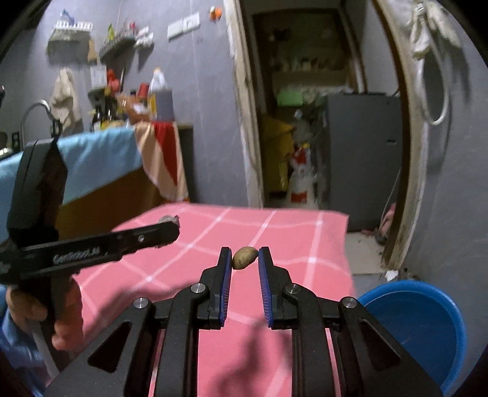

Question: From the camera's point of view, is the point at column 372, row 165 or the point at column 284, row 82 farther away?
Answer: The point at column 284, row 82.

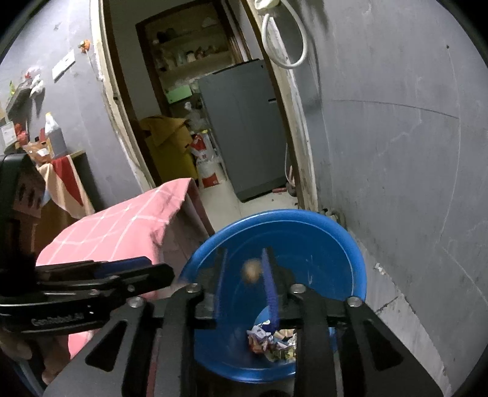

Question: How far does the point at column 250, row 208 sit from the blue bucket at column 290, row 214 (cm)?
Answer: 88.6 cm.

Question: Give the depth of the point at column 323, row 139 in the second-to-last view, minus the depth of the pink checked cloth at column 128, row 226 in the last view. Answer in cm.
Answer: 80.3 cm.

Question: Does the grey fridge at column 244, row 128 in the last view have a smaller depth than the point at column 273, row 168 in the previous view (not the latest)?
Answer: Yes.

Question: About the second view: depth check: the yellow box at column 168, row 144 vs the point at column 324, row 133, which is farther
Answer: The yellow box at column 168, row 144.

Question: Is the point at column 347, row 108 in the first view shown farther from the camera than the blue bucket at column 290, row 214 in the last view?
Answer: Yes.

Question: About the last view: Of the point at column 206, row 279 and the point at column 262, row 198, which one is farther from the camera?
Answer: The point at column 262, row 198.

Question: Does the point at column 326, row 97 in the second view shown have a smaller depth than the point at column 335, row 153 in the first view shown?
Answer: Yes.

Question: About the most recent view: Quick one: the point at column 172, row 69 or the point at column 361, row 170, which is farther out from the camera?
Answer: The point at column 172, row 69.

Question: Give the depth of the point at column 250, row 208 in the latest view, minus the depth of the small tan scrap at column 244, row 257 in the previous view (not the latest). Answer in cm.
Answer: 107.6 cm.

